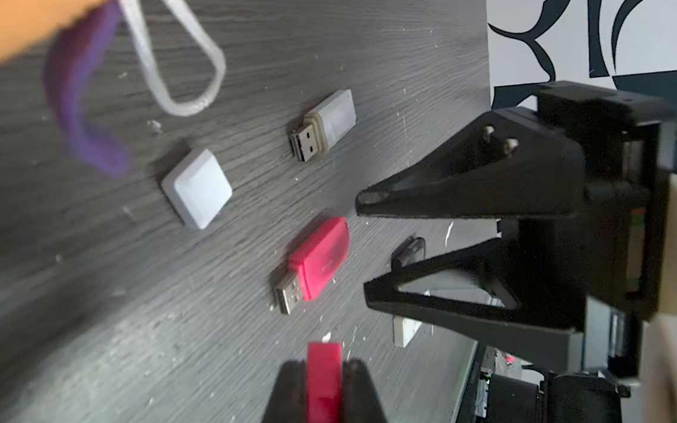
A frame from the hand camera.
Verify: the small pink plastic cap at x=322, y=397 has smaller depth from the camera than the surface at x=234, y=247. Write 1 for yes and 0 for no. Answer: 1
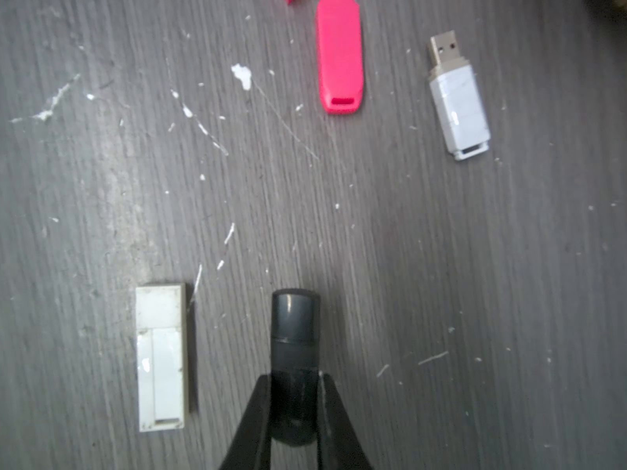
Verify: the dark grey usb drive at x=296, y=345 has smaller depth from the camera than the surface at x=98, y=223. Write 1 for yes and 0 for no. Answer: 1
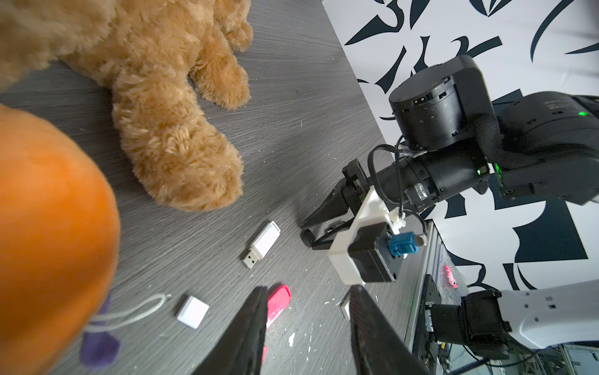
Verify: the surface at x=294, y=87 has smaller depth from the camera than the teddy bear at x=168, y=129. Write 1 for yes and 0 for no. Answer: 0
